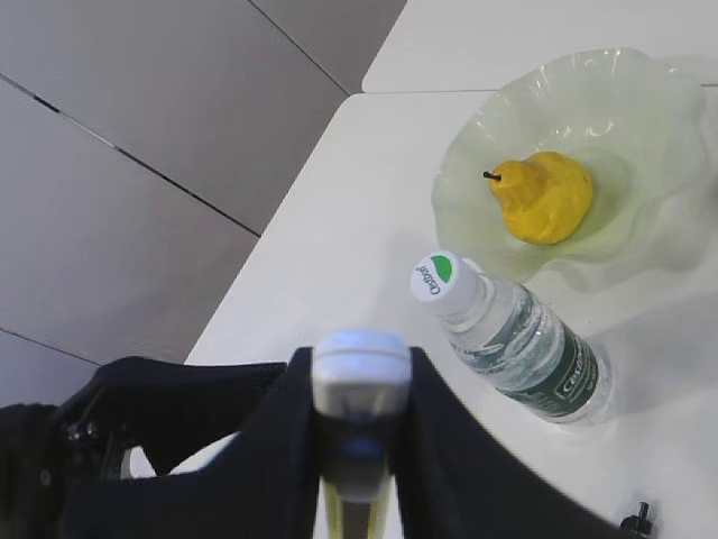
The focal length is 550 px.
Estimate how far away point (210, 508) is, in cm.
6.5
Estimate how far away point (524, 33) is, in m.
0.630
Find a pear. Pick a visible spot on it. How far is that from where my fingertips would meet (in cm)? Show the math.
Where the fingertips would meet: pixel (356, 363), depth ≈ 12.1 cm
Pear: pixel (544, 197), depth ≈ 42.2 cm
Ahead = object depth - fingertip depth = 42.2 - 12.1 = 30.1 cm
Right of the fingertips ≈ 14.1 cm
Down from the fingertips ≈ -6.4 cm
Straight-line distance = √(ahead² + right² + down²) = √(30.1² + 14.1² + (-6.4)²) = 33.8 cm
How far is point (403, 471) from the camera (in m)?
0.100
